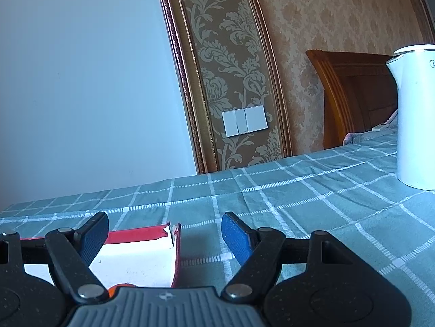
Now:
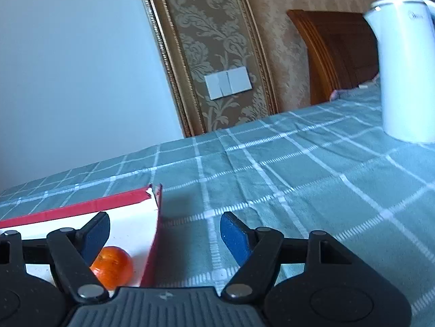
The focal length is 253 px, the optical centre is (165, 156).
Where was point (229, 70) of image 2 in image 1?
[247, 108]
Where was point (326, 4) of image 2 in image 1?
[344, 44]
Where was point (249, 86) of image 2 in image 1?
[265, 126]
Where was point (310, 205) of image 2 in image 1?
hidden
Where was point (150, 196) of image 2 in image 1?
[166, 234]
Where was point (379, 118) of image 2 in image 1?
[393, 164]
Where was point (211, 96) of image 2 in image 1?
[227, 133]
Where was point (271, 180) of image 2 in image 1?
[287, 226]
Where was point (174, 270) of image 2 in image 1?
hidden
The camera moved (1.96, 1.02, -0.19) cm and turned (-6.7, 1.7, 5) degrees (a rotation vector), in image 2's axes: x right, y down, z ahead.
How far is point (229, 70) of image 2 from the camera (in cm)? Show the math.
Match in image 1: (247, 108)
Lens distortion: too large to triangulate
Depth by eye ≈ 83.6 cm
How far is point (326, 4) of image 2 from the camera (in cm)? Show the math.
Match in image 1: (344, 44)
Lens distortion: too large to triangulate
Depth by eye ≈ 92.6 cm
